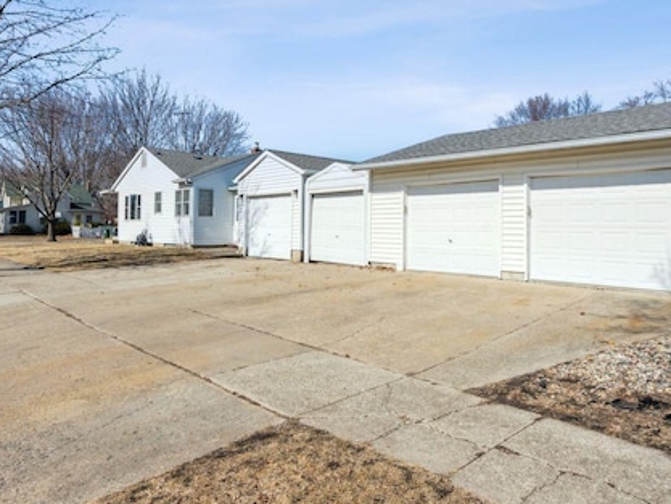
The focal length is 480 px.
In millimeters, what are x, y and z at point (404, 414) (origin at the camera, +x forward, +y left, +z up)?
(3630, -529, -1205)

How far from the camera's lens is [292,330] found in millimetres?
6500

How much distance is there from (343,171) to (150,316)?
7598 millimetres

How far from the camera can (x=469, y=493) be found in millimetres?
2532

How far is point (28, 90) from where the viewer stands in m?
14.5

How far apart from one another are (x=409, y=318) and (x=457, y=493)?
14.6 feet

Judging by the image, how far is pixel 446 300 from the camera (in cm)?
816

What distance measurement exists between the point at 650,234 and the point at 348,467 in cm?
756

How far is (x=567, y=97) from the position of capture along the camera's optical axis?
35796 mm

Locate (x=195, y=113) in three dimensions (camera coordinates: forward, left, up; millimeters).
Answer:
(40653, 11239, 11380)

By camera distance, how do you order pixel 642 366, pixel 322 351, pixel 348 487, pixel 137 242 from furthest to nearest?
pixel 137 242 > pixel 322 351 > pixel 642 366 > pixel 348 487

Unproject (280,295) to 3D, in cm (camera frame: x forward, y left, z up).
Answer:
(929, 98, -80)

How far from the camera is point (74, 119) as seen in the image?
32435mm

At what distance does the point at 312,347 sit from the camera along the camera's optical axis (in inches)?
224

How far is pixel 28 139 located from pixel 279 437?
27328 millimetres

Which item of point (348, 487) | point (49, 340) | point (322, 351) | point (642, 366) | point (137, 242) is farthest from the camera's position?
point (137, 242)

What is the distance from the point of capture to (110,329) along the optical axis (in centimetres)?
700

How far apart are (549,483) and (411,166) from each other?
9.81 metres

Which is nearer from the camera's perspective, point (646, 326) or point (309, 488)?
point (309, 488)

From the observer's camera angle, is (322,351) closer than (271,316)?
Yes

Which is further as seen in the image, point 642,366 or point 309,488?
point 642,366

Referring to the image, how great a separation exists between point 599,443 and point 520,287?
6387 mm

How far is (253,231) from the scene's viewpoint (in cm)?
1782
